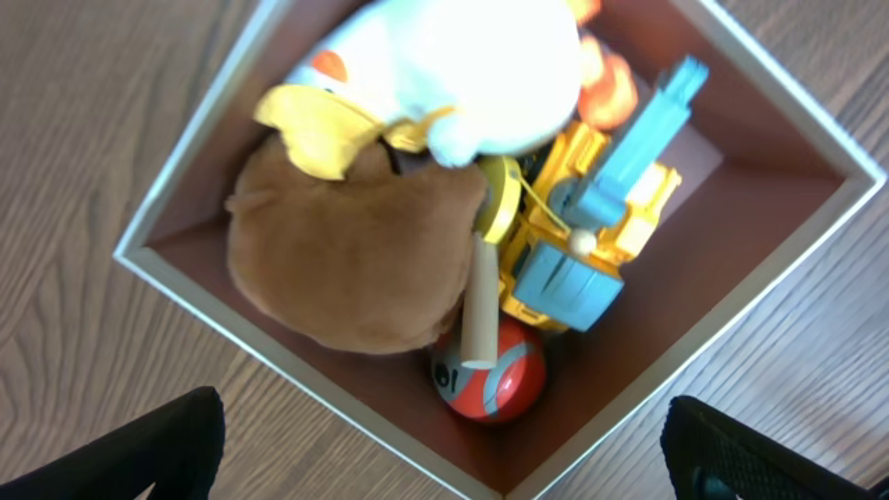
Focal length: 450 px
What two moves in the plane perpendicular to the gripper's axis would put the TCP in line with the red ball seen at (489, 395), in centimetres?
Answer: Move the gripper 2.1 centimetres to the right and 8.1 centimetres down.
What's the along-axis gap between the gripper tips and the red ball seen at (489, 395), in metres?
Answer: Something like 0.089 metres.
